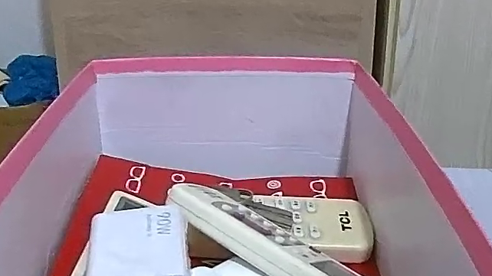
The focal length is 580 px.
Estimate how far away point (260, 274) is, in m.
0.311
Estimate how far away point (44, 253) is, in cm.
31.3
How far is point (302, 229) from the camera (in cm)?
37.0
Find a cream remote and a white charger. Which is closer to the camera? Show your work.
Cream remote: at (249, 235), depth ≈ 31.2 cm
White charger: at (139, 249), depth ≈ 27.7 cm
Depths: 27.7 < 31.2
Closer to the camera: white charger
